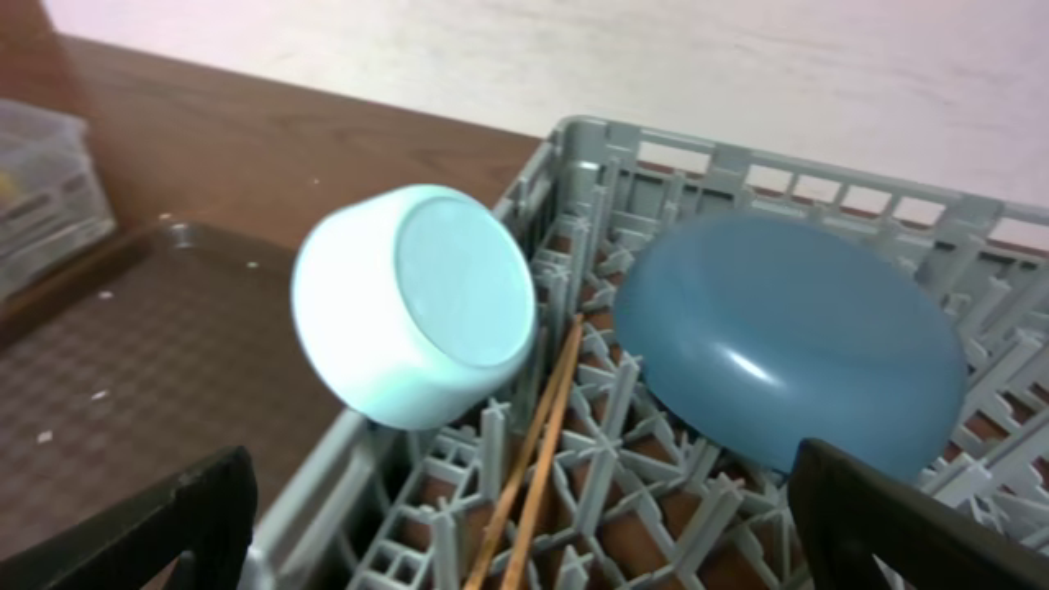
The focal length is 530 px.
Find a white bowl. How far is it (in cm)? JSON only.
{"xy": [413, 292], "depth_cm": 21.6}
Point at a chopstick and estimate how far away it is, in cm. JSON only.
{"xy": [566, 361], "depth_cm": 36.1}
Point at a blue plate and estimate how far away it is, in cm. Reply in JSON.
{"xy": [795, 343], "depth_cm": 26.1}
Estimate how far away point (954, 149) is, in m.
0.511
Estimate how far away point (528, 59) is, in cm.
60.8
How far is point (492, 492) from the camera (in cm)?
29.1
